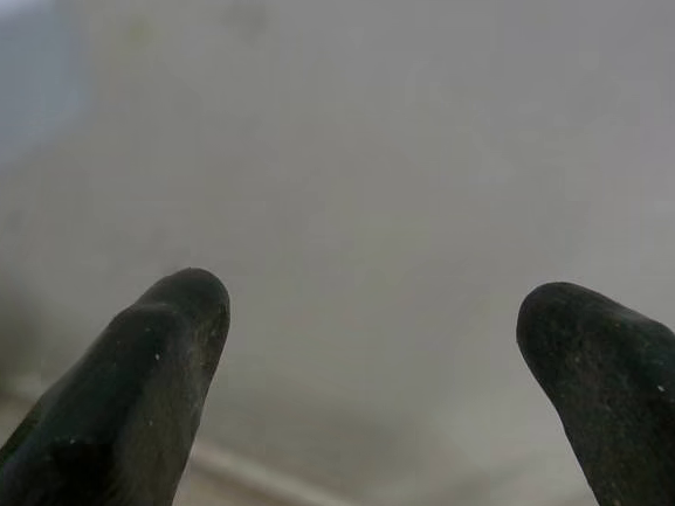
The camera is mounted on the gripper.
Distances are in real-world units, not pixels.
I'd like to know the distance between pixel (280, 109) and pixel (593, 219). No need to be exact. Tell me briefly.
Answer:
Close to 20 cm.
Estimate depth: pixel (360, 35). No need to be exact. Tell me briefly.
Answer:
Approximately 25 cm.
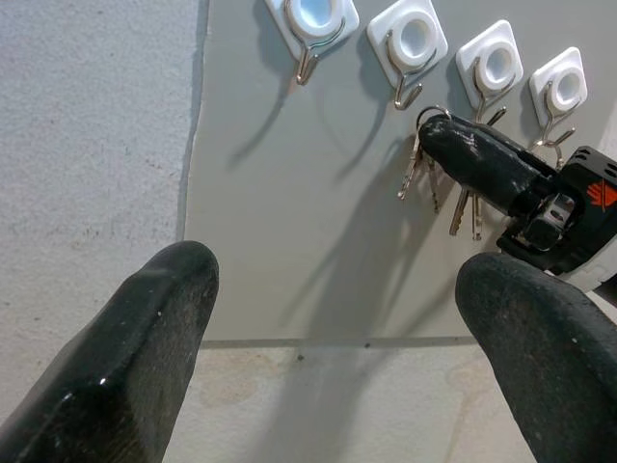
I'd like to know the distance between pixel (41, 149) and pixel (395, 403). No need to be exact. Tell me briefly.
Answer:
Close to 31 cm.
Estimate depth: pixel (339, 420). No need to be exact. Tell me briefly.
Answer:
Approximately 32 cm.
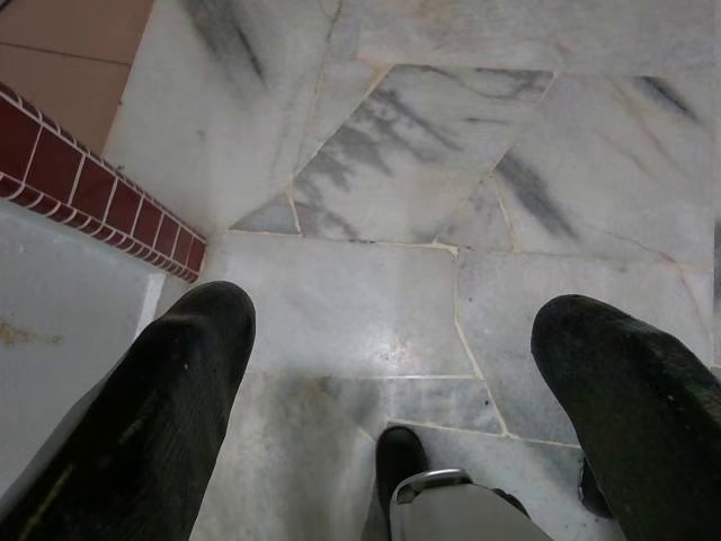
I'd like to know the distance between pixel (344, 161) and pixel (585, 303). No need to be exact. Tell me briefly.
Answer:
Close to 67 cm.
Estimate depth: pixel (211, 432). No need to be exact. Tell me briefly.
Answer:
Approximately 8 cm.
